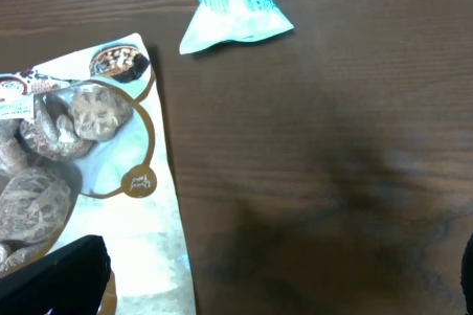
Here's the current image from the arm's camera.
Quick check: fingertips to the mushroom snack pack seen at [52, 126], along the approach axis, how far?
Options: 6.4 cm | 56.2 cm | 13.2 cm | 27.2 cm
13.2 cm
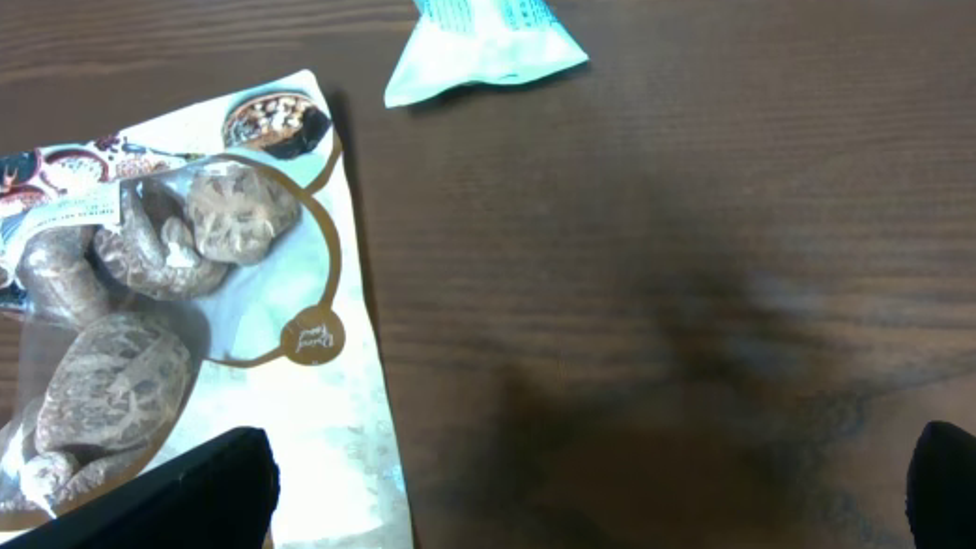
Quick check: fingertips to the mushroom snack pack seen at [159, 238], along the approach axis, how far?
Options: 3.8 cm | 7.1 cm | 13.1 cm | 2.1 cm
13.1 cm
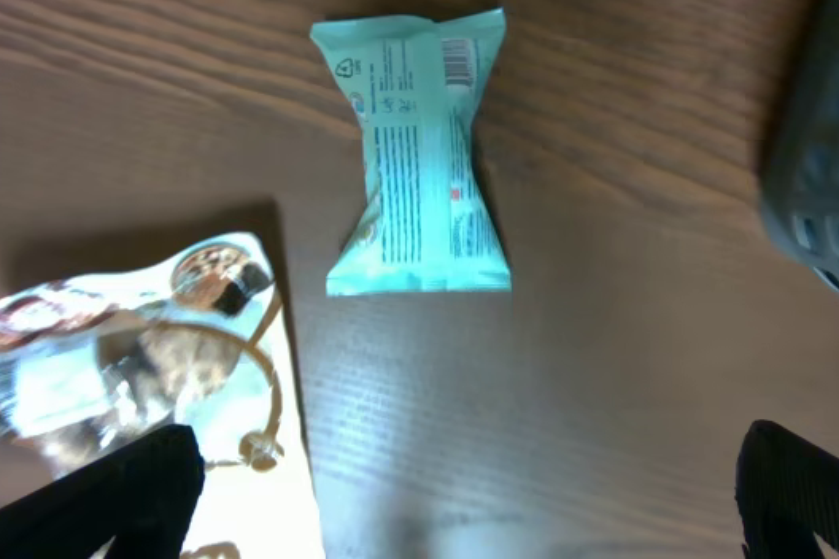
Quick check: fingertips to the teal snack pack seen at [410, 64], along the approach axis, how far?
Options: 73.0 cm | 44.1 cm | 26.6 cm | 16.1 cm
16.1 cm
